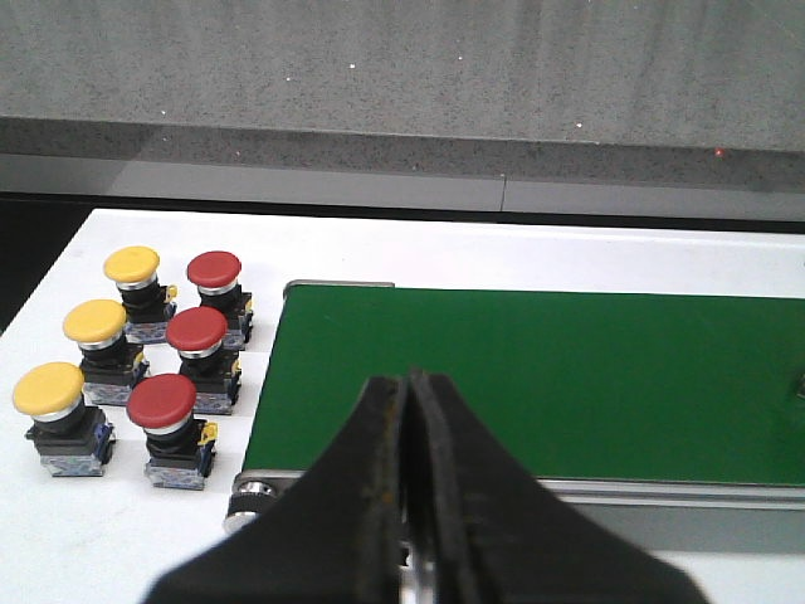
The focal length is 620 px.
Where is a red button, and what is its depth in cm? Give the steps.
Position in the image: (160, 399)
Edge pixels: (128, 401), (194, 401)
Size in pixels = 194 − 128 = 66 px
True size ≈ 3.7 cm
Distance = focal length × true size / size in pixels = 620 × 3.7 / 66 = 34.8 cm
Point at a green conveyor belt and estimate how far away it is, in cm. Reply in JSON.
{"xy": [619, 386], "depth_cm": 37.4}
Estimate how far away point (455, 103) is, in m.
0.613
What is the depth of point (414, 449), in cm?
10.6
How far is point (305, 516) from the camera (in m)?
0.070
